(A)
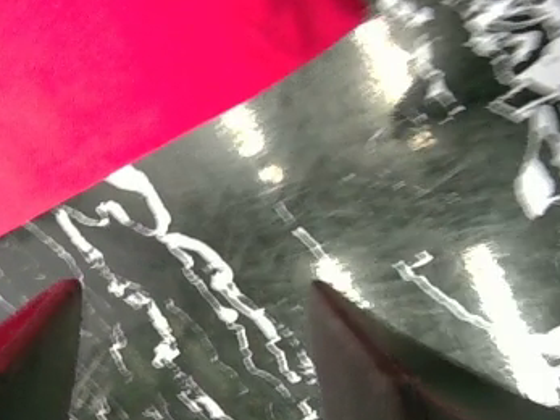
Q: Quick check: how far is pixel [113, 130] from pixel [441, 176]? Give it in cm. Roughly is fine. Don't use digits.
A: ten centimetres
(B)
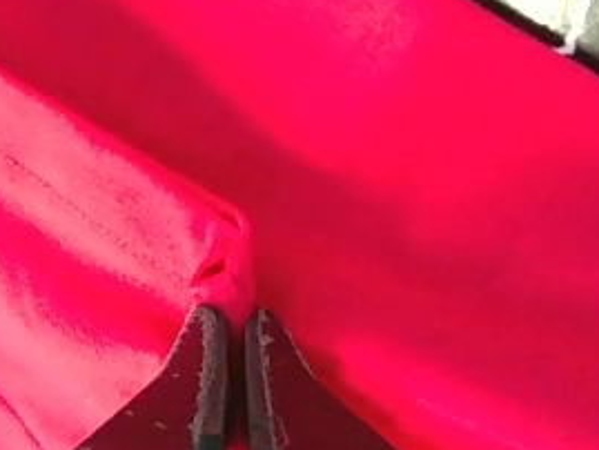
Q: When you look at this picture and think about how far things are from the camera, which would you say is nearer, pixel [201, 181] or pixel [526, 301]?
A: pixel [526, 301]
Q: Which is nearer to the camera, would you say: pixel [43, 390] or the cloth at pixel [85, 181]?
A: the cloth at pixel [85, 181]
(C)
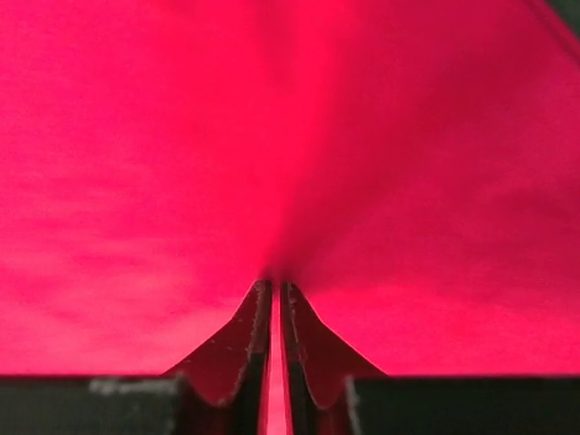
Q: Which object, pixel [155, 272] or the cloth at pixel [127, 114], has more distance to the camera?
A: pixel [155, 272]
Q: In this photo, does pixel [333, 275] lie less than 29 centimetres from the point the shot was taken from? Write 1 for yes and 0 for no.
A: 1
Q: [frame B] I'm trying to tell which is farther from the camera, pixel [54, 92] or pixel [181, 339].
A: pixel [54, 92]
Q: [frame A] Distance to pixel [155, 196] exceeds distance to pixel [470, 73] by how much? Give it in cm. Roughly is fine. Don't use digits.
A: seven centimetres
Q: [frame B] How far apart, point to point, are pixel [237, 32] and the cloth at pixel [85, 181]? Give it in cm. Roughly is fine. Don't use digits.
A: four centimetres
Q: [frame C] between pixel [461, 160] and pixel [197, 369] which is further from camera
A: pixel [461, 160]
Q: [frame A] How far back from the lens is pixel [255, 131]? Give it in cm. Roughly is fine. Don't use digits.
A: eighteen centimetres
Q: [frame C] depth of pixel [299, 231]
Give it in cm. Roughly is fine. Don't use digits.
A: fourteen centimetres
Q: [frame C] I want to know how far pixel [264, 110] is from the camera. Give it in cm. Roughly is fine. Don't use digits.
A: twelve centimetres
